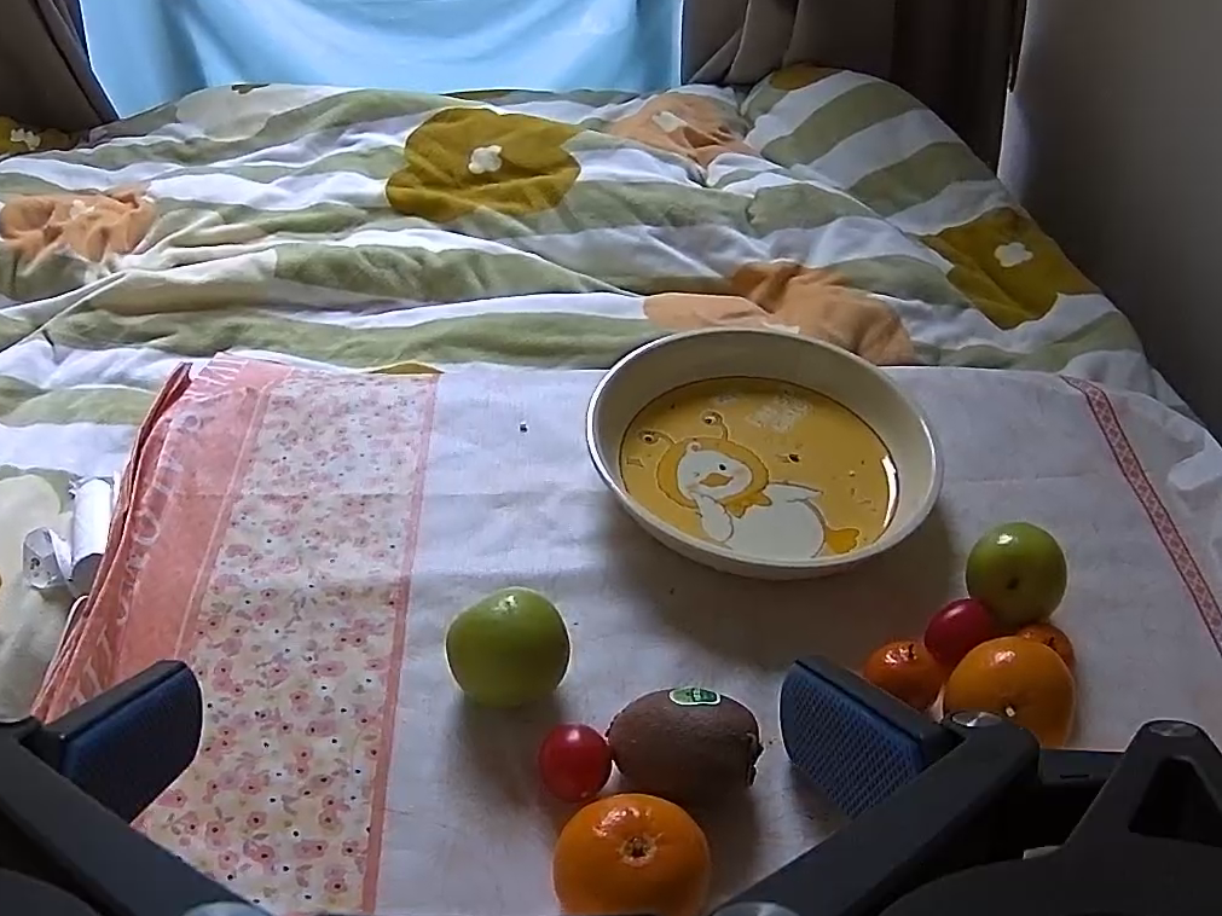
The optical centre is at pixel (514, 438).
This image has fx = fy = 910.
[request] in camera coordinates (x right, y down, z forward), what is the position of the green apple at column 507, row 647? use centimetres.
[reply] (0.7, 7.7, 37.5)
